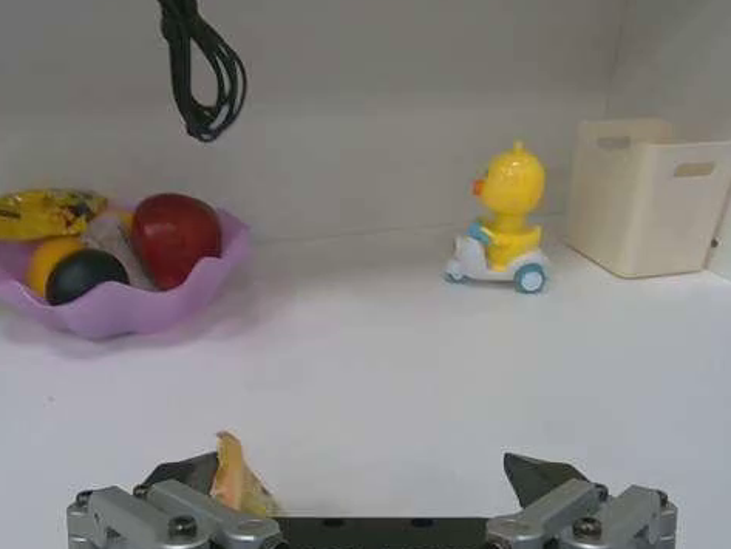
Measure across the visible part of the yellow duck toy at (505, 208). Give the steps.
Real size ≈ 11.3 cm
Opposite edges: (495, 279), (516, 143)
Size in pixels = √((516 − 495)² + (279 − 143)²) = 138 px
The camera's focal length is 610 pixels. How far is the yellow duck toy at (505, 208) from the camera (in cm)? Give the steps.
Depth = focal length × real size ÷ size in pixels = 610 × 11.3 ÷ 138 = 49.9 cm
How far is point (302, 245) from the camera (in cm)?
63.9
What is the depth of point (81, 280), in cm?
44.5
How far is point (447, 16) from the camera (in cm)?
59.0
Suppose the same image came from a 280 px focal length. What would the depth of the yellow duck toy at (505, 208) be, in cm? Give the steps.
Depth = focal length × real size ÷ size in pixels = 280 × 11.3 ÷ 138 = 22.9 cm
